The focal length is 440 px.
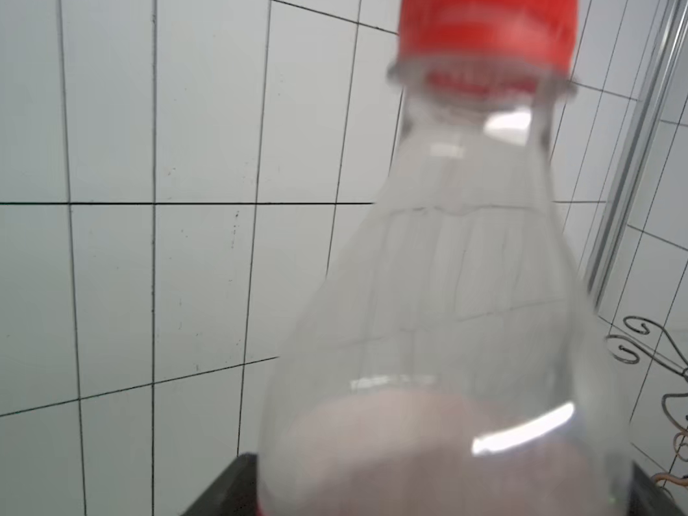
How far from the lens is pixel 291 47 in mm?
366

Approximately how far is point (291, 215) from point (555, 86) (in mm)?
356

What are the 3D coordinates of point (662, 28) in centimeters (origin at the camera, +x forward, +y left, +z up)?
(55.6, -46.9, 31.7)

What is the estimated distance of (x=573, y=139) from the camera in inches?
22.11

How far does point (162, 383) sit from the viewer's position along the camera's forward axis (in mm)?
441

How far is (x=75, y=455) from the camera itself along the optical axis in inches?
16.97

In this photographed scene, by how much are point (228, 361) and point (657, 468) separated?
2.195 feet

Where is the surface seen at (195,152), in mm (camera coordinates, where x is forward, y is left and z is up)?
(368, 116, 81)

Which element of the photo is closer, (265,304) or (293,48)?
(293,48)

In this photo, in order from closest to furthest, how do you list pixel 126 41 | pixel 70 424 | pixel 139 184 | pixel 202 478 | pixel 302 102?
pixel 126 41, pixel 139 184, pixel 302 102, pixel 70 424, pixel 202 478

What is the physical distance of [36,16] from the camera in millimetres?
295

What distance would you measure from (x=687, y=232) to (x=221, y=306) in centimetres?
63.2

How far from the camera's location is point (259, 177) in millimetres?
398

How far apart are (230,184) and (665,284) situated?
63.0 cm

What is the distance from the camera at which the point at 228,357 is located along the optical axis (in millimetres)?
462

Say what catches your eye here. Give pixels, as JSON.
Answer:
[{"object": "bottle", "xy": [452, 304]}]

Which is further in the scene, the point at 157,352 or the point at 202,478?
the point at 202,478

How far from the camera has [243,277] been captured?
0.434 metres
